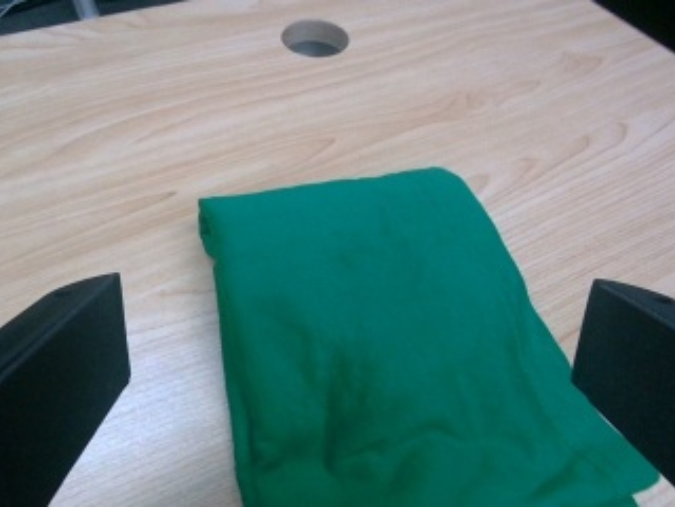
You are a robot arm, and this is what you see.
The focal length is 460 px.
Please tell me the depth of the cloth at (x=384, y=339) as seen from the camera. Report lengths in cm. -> 17.7 cm
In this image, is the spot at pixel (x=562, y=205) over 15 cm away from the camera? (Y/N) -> Y
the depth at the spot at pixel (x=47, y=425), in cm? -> 6.4 cm
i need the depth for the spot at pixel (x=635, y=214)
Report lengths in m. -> 0.268 m
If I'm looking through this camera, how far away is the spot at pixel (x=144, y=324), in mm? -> 197 mm
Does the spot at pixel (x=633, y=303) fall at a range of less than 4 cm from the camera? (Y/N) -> N
